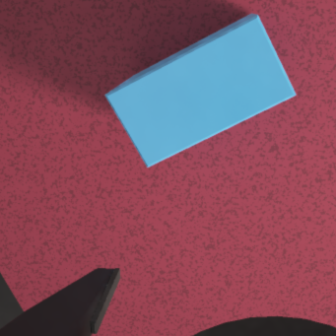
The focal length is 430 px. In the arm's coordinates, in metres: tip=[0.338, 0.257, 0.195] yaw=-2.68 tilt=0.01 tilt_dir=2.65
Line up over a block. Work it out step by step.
Block: at (201, 91)
Where the gripper would land: (244, 137)
Error right in the picture ≈ -0.027 m
Error up in the picture ≈ 0.051 m
Picture right, in the arm's axes = (cos(yaw), sin(yaw)) = (cos(-2.68), sin(-2.68)) = (-0.895, -0.445)
Picture up, in the arm's axes = (-sin(yaw), cos(yaw)) = (0.445, -0.895)
Move = error right × picture right + error up × picture up = -0.027 × (-0.895, -0.445) + 0.051 × (0.445, -0.895) = (0.047, -0.034) m
Goal = tip + move = (0.338, 0.257) + (0.047, -0.034) = (0.385, 0.223) m
Length of the move = √(0.047² + (-0.034)²) = 0.058 m
Lined up before the move (within 0.02 m)? 0.058 ≥ 0.02, so no
